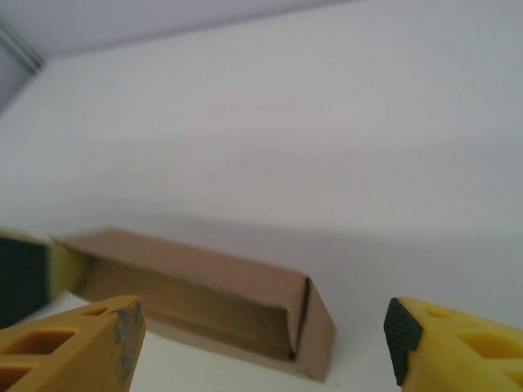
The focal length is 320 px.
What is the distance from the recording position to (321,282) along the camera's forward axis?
0.859 feet

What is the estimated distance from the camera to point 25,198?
447 mm

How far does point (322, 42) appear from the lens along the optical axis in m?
0.459

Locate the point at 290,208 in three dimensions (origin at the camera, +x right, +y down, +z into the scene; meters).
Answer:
(0.027, 0.013, 0.312)

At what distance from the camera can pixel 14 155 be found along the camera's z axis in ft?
1.720

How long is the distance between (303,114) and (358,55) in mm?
123

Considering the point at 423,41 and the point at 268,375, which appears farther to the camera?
the point at 423,41

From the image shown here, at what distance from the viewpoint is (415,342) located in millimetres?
77

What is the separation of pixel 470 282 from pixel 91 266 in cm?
26.0

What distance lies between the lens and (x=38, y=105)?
610mm

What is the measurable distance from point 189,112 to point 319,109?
0.186 metres

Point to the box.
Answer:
(204,286)

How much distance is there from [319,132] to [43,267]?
283 mm

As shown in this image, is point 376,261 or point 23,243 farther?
point 376,261

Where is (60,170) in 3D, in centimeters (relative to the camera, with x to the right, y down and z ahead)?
(-29.5, -3.6, 46.1)

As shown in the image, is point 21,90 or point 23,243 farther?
point 21,90

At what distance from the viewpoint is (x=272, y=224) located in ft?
1.010

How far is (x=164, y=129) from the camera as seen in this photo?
0.446 metres
